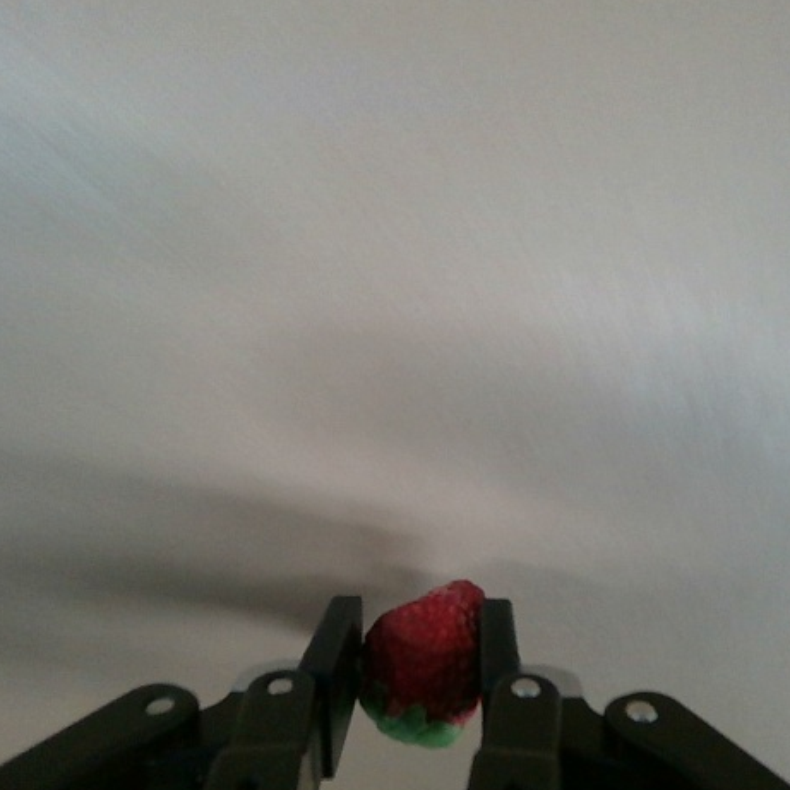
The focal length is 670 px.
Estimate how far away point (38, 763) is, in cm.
9.5
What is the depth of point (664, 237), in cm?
17.9
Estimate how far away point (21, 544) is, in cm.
16.6
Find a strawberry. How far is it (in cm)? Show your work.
Pixel: (418, 657)
Edge pixels: (417, 742), (424, 596)
Size in the image = √((424 - 417)² + (742 - 596)²) = 146 px
Real size ≈ 3.0 cm
Depth = focal length × real size / size in the image = 670 × 3.0 / 146 = 13.8 cm
